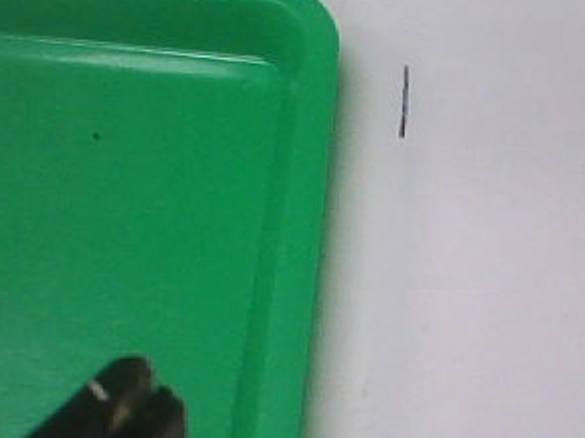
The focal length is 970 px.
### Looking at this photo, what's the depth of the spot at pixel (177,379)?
about 351 mm

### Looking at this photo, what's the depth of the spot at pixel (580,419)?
about 344 mm

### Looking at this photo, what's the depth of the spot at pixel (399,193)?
about 390 mm

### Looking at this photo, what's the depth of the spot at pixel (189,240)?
about 377 mm

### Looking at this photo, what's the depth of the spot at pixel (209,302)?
about 365 mm

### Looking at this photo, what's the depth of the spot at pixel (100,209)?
about 384 mm

